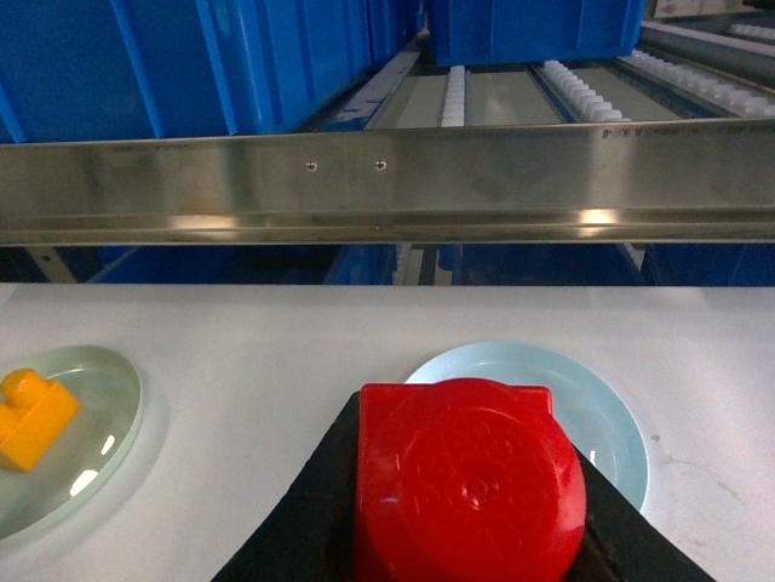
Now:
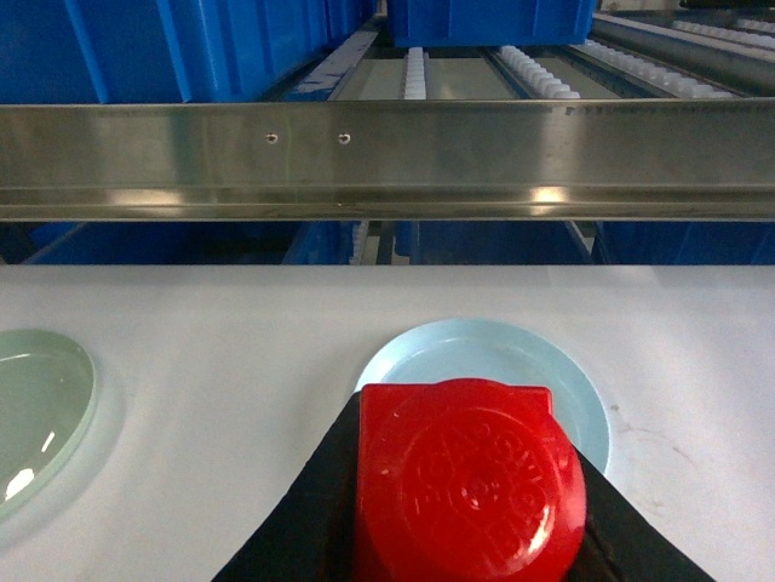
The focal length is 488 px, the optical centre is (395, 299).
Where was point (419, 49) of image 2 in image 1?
[461, 67]
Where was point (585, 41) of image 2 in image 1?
[632, 53]
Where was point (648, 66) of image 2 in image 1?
[698, 77]
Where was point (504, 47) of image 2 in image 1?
[547, 63]
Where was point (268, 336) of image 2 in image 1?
[307, 355]
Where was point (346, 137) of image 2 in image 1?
[383, 164]
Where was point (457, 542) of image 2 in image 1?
on the gripper
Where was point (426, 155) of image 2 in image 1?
[461, 180]
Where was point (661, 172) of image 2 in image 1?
[707, 194]
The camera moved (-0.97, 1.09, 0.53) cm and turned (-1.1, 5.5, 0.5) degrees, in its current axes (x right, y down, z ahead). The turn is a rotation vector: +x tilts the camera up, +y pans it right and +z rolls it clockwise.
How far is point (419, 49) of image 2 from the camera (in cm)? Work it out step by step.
Match in image 1: (461, 67)
Lens distortion: small
With the camera's turn undone = (461, 67) rotated by (1.1, -5.5, -0.5) degrees = (412, 57)
Shift in y = 57 − 49 = 8 px, too small to triangulate
Depth ≈ 79.0 cm
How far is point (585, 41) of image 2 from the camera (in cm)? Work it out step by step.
Match in image 1: (632, 53)
Lens distortion: small
With the camera's turn undone = (632, 53) rotated by (1.1, -5.5, -0.5) degrees = (576, 50)
Shift in x = 576 − 585 = -9 px, too small to triangulate
Depth ≈ 80.0 cm
